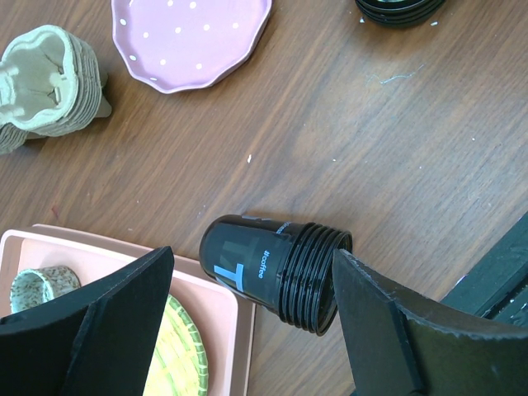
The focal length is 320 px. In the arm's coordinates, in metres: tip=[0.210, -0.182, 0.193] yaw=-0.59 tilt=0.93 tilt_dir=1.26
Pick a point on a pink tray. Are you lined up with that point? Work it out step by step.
Pink tray: pixel (245, 338)
Spot straight below the gripper: (304, 236)
Error right in the picture ≈ -0.074 m
Error up in the picture ≈ -0.109 m
Picture right, in the arm's axes = (cos(yaw), sin(yaw)) = (cos(-0.59), sin(-0.59)) = (0.831, -0.556)
Picture up, in the arm's axes = (-sin(yaw), cos(yaw)) = (0.556, 0.831)
Move = error right * picture right + error up * picture up = -0.074 * (0.831, -0.556) + (-0.109) * (0.556, 0.831) = (-0.122, -0.049) m
New position = tip + move = (0.210, -0.182) + (-0.122, -0.049) = (0.088, -0.231) m
Distance to move = sqrt((-0.122)^2 + (-0.049)^2) = 0.131 m
Lined up (within 0.02 m)? 0.131 >= 0.02, so no
